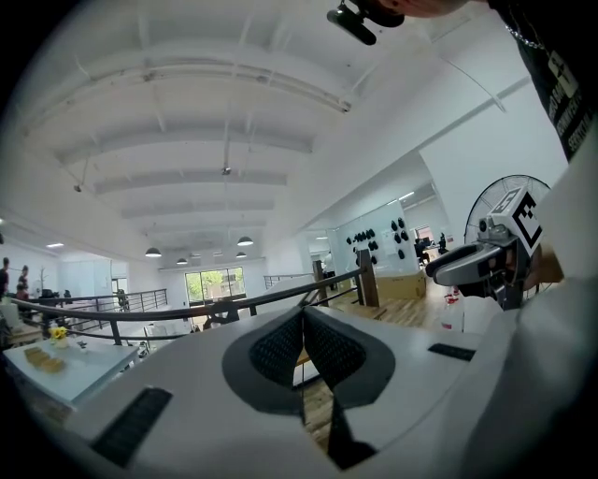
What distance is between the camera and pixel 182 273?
17.167 ft

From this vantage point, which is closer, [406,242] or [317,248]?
[406,242]

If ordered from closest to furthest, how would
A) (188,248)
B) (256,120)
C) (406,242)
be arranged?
(256,120) → (406,242) → (188,248)

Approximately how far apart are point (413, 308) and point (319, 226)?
347.8 centimetres

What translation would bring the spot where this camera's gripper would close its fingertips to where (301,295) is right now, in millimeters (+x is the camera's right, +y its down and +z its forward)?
(35, 1127, 2713)

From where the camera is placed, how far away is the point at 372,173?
5.407 feet

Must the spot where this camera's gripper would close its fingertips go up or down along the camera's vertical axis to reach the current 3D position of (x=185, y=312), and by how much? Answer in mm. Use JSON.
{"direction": "down", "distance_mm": 559}

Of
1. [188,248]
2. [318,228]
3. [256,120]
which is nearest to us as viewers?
[256,120]

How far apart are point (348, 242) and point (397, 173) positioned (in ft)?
10.228

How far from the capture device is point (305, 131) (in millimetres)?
2381

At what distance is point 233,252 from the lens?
251.42 inches

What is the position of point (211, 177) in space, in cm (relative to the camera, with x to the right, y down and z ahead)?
(-219.7, -154.4, 304.5)

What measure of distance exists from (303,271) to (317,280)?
106.3 centimetres

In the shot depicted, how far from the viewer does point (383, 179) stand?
183.7 cm

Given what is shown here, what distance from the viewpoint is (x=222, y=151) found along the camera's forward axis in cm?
244.1

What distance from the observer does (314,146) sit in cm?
263.9

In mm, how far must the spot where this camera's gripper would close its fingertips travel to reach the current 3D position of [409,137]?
1931

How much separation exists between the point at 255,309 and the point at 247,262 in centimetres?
564.7

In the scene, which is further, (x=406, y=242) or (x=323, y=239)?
(x=323, y=239)

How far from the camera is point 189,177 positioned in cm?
276.6

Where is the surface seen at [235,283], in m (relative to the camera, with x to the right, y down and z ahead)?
(-2.909, 2.081, 6.001)

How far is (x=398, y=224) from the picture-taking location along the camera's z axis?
3.063m

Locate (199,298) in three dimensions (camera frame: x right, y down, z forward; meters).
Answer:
(-4.378, 2.646, 5.164)

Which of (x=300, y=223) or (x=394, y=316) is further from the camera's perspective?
(x=300, y=223)

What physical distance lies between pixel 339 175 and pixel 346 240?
292.5cm

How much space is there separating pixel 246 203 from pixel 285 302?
3.663 metres

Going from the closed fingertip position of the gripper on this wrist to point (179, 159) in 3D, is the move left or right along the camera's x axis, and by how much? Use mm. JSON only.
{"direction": "left", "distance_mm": 2532}
